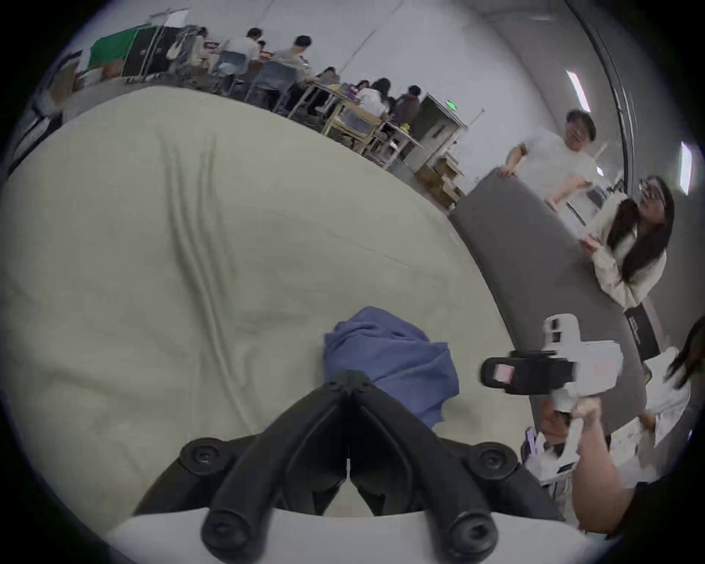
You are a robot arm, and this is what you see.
From the lens, the spot at 340,322 is about 26 cm away.
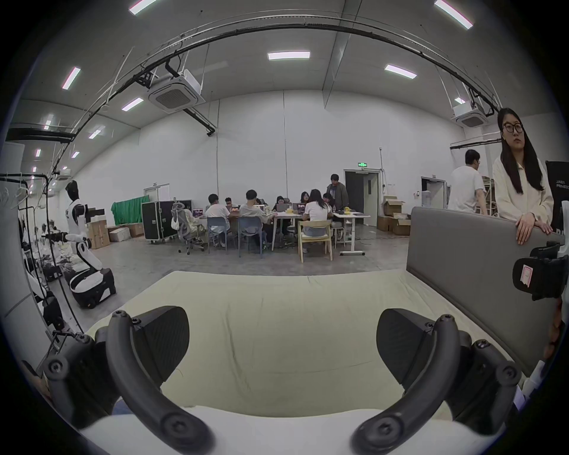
From the lens, the spot at 290,270 is about 257 cm away.
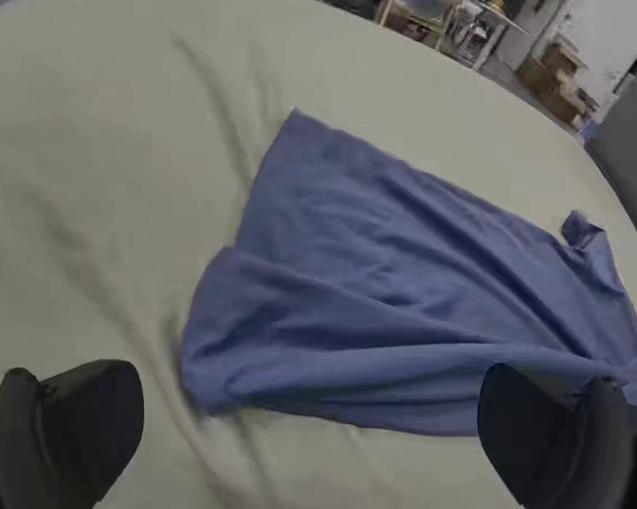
From the lens, the spot at 274,248 is about 27 cm away.
